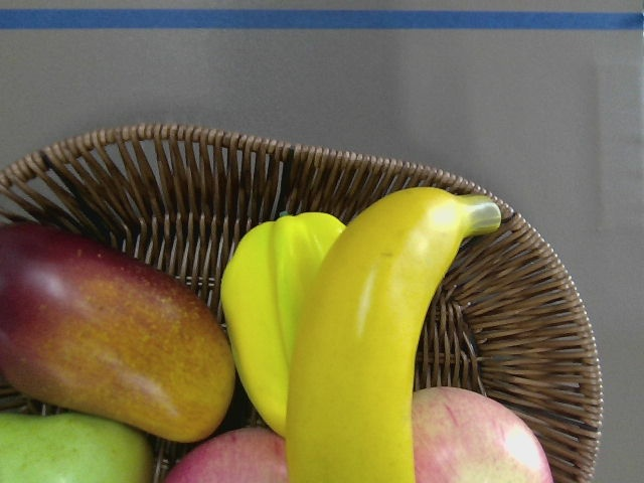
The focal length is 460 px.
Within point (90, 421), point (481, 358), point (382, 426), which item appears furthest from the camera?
point (481, 358)

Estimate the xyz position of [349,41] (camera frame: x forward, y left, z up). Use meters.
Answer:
(0.248, -0.015, 0.106)

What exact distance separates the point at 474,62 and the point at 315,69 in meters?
0.089

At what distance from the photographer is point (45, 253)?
0.171 metres

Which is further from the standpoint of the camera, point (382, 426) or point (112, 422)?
point (112, 422)

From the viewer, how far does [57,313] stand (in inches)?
6.47

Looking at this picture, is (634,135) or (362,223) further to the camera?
(634,135)

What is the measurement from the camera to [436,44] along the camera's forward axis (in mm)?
254

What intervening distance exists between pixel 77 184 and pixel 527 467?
0.213 meters

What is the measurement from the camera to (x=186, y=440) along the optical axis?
190 millimetres

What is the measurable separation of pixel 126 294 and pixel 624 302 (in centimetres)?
26.8

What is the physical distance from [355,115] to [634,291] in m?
0.192

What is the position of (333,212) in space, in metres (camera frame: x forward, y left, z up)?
(0.225, -0.005, 0.013)

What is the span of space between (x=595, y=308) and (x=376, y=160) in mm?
166

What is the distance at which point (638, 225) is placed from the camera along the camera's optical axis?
270mm

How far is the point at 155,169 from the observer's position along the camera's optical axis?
0.706 feet

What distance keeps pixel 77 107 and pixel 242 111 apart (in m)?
0.081

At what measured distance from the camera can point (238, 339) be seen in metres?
0.185

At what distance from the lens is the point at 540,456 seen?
7.02 inches

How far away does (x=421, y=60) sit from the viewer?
0.253 meters

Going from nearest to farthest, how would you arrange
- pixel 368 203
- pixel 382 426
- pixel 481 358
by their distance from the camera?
1. pixel 382 426
2. pixel 368 203
3. pixel 481 358

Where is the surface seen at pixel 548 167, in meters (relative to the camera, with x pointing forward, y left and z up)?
(0.263, -0.129, 0.041)
